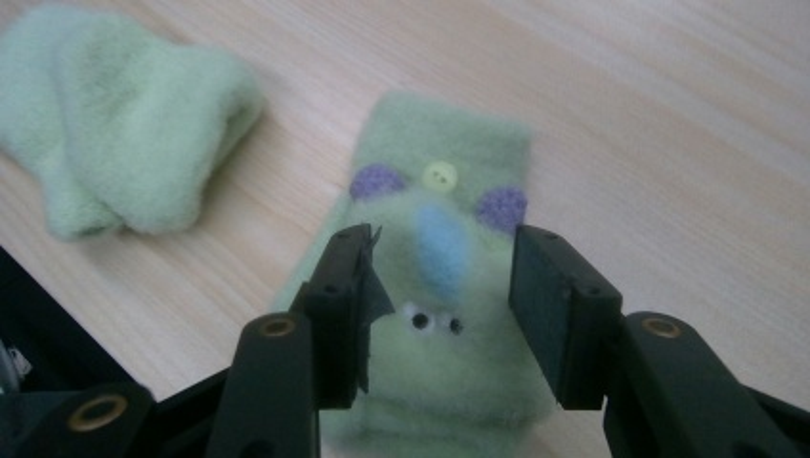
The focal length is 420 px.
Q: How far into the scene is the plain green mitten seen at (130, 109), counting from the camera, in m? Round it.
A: 0.14
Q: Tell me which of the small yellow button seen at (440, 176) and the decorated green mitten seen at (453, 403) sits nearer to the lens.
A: decorated green mitten
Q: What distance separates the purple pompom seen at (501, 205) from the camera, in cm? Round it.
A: 13
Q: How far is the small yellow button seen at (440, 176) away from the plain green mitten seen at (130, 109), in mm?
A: 111
